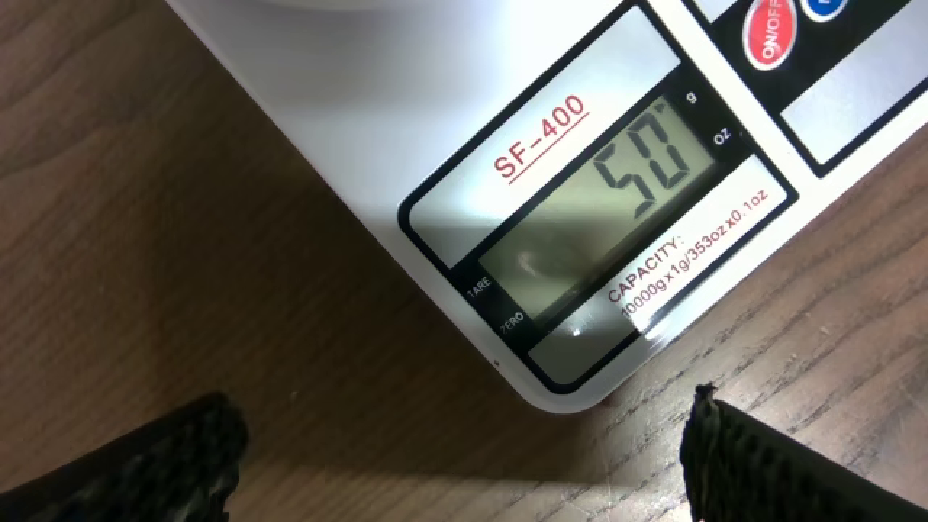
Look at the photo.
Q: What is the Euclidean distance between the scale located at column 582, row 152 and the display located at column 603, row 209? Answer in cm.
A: That's roughly 1.3 cm.
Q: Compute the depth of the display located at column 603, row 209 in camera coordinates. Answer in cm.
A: The depth is 10.0 cm.
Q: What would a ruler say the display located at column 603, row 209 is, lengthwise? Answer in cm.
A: Roughly 5.2 cm at its longest.
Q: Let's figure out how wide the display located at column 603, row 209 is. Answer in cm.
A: Best guess: 2.0 cm.
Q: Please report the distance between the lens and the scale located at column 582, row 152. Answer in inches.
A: Approximately 3.9 in.
